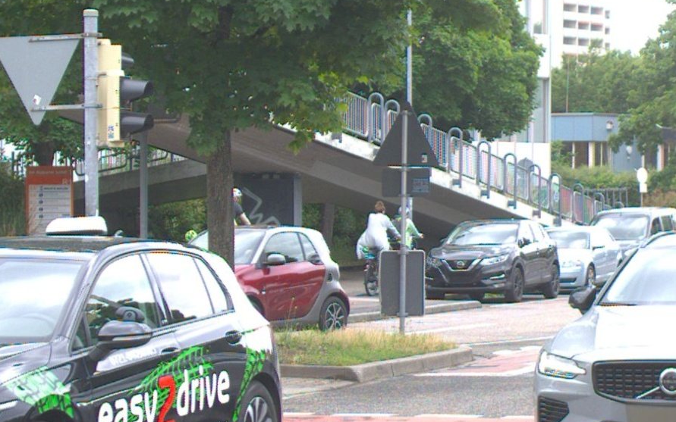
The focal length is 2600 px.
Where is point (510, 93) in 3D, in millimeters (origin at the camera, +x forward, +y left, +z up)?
(67706, -4482, 3046)

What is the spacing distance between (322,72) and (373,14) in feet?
2.46

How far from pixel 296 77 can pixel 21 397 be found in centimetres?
1345

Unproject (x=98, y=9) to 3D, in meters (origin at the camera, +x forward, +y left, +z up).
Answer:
(25.56, 2.35, 1.97)

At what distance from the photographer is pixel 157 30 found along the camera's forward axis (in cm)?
2545

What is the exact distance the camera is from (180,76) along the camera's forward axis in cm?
2527

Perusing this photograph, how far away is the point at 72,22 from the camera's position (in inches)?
1023

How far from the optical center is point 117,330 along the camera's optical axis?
12.8 metres

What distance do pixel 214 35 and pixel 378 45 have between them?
74.6 inches

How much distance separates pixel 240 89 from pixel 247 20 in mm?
1770

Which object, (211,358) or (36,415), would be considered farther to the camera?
(211,358)

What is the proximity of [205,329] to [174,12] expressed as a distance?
411 inches

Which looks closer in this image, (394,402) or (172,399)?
(172,399)

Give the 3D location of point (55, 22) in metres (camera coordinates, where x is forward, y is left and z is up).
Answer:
(25.88, 2.80, 1.86)

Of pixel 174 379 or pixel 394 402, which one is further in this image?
pixel 394 402

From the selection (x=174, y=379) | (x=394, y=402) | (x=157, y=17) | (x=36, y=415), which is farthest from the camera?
(x=157, y=17)

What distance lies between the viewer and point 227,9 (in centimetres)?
2399

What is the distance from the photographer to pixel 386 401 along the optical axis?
2250 cm

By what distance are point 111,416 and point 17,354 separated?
547 mm

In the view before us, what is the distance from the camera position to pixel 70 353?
12.4 meters

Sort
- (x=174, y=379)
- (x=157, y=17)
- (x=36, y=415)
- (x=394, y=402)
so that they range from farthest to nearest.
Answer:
1. (x=157, y=17)
2. (x=394, y=402)
3. (x=174, y=379)
4. (x=36, y=415)

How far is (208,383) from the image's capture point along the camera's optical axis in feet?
44.2

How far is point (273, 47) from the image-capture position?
25.7m
